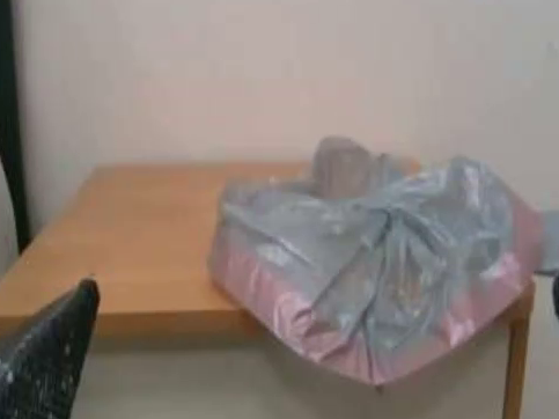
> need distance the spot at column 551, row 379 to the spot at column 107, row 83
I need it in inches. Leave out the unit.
27.1
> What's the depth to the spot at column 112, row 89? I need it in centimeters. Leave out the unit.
69.3
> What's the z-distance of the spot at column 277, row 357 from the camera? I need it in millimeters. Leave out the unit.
415
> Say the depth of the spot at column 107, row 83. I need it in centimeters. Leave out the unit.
69.1
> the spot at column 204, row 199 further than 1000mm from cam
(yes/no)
No.
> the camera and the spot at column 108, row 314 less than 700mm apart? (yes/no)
Yes.
